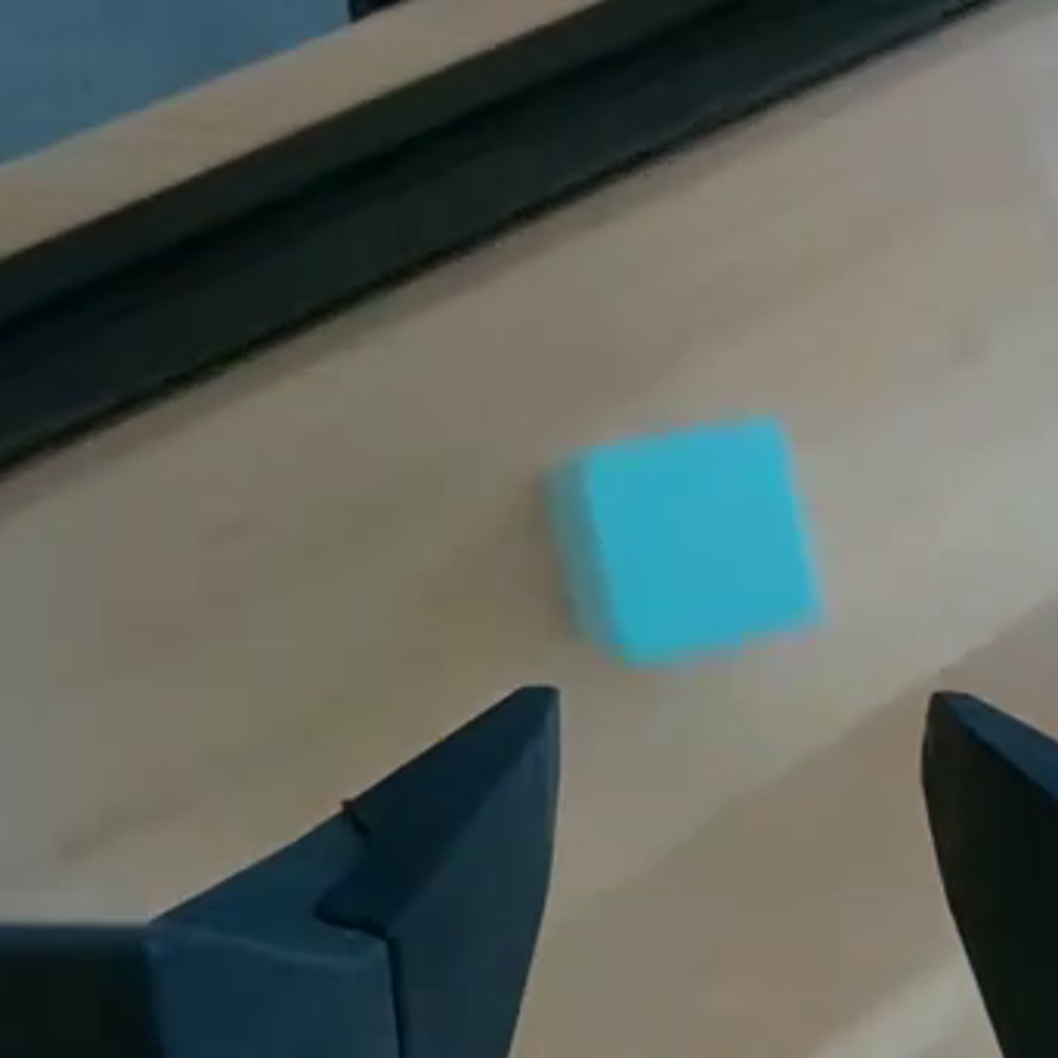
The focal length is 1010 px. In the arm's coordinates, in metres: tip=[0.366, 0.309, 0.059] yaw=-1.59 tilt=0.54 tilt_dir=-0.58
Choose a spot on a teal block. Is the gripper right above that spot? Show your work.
Teal block: at (682, 524)
Spot straight below the gripper: (615, 722)
Error right in the image ~ 0.001 m
Error up in the image ~ 0.028 m
Image right, in the arm's axes = (cos(yaw), sin(yaw)) = (cos(-1.59), sin(-1.59)) = (-0.019, -1.000)
Image up, in the arm's axes = (-sin(yaw), cos(yaw)) = (1.000, -0.019)
Move = error right * image right + error up * image up = 0.001 * (-0.019, -1.000) + 0.028 * (1.000, -0.019) = (0.028, -0.002) m
Target = tip + move = (0.366, 0.309) + (0.028, -0.002) = (0.394, 0.307) m
Length of the move = sqrt(0.028**2 + (-0.002)**2) = 0.028 m
Lined up (within 0.02 m)? 0.028 >= 0.02, so no
